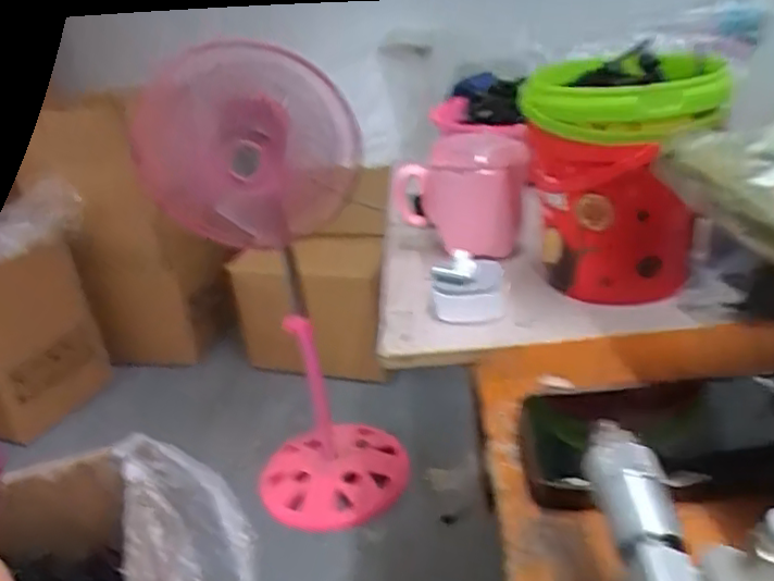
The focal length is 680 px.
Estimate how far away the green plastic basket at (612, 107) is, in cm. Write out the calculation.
Edges: (518, 106), (731, 91)
Real span ≈ 14.0 cm
Span in pixels = sqrt((731 - 518)^2 + (106 - 91)^2) = 214 px
Distance from the camera = focal length * real span / span in pixels = 680 * 14.0 / 214 = 44.5 cm
